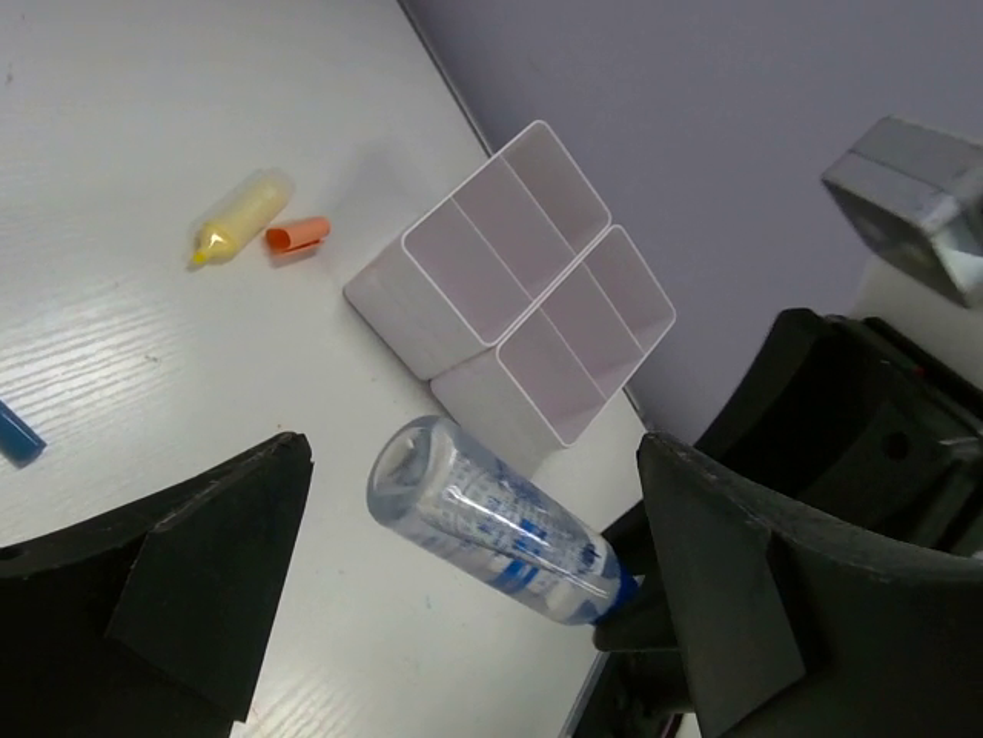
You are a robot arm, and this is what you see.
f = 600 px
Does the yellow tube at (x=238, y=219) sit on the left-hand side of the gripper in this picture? yes
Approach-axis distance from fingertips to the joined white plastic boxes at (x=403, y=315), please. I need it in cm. 21 centimeters
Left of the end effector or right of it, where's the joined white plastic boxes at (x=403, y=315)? left
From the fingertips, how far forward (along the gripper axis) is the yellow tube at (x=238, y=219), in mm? 224 millimeters
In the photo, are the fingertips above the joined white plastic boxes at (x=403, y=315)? no
